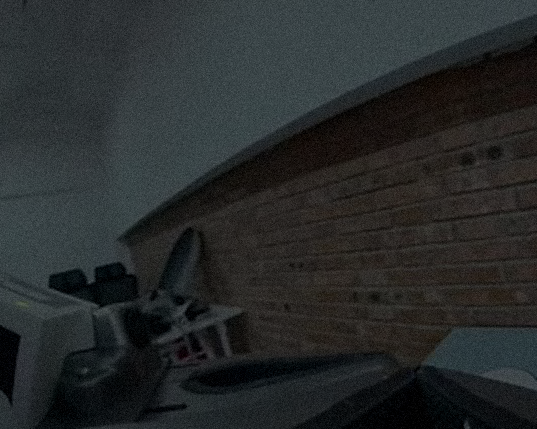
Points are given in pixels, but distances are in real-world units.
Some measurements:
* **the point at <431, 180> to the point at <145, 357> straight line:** 726 millimeters
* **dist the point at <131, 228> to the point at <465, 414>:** 3524 millimeters
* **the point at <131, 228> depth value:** 3286 millimeters
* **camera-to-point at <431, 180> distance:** 685 millimeters
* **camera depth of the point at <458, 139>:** 612 millimeters
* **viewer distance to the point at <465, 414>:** 62 millimeters
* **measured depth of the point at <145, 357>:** 137 millimeters
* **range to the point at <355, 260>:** 949 millimeters
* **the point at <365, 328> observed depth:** 956 millimeters
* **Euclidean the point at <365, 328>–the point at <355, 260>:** 235 millimeters
